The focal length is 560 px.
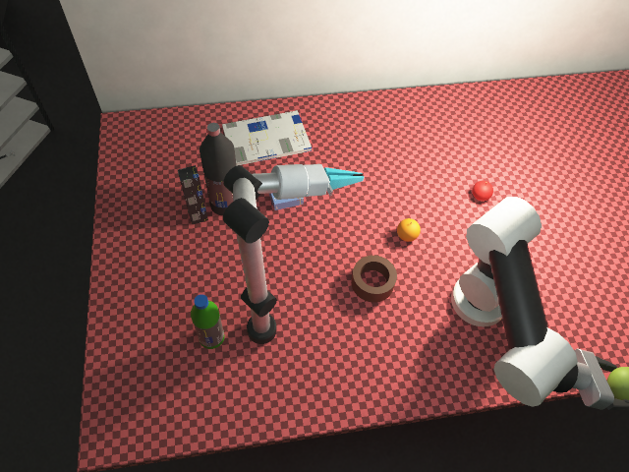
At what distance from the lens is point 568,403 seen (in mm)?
1970

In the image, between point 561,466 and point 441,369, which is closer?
point 441,369

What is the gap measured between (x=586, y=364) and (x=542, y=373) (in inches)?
6.43

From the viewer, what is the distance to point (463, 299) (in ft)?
4.69

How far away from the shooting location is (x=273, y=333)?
53.64 inches

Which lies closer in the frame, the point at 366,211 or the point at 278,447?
the point at 366,211

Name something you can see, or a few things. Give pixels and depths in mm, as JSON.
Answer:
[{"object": "bottle", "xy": [217, 167], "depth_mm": 1407}, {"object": "book", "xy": [267, 137], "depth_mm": 1739}, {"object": "box", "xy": [193, 194], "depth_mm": 1457}]

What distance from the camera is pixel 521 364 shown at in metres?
1.08

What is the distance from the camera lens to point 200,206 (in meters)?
1.51

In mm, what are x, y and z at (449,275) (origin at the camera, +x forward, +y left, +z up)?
(1506, -365, -108)

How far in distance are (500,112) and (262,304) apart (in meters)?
1.12

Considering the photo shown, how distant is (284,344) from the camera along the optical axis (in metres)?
1.38

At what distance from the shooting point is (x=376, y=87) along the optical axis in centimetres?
194.8

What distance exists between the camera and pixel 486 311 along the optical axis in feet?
4.64

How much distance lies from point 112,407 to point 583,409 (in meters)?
1.58

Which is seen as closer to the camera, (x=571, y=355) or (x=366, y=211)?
(x=571, y=355)

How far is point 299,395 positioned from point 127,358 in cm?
42.5

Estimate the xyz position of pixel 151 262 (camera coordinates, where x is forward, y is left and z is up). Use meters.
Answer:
(1.494, 0.436, -0.070)
